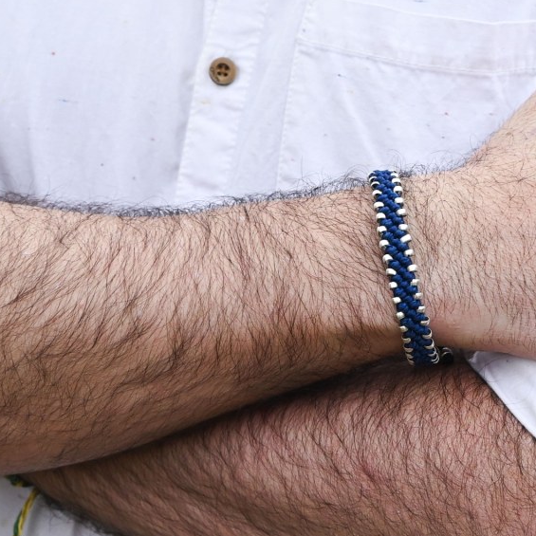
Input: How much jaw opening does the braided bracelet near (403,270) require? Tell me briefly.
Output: About 10 millimetres across.
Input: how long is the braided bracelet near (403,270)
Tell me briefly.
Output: It's 66 millimetres long.
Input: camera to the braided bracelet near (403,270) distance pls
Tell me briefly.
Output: That's 436 millimetres.
